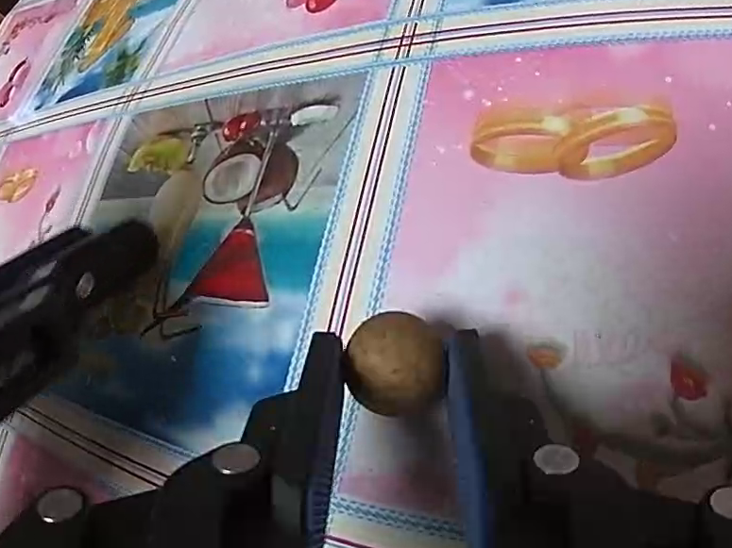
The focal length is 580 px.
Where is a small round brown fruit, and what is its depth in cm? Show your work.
Location: (394, 361)
Endpoints: (395, 311), (395, 416)
Size in the image = 416 - 311 = 105 px
Actual size ≈ 2.0 cm
Distance from the camera = focal length · actual size / size in the image = 580 · 2.0 / 105 = 11.0 cm
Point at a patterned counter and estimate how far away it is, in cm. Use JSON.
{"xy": [634, 226], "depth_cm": 12.1}
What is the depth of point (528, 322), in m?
0.121
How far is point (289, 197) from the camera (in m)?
0.170
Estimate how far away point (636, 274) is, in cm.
11.6
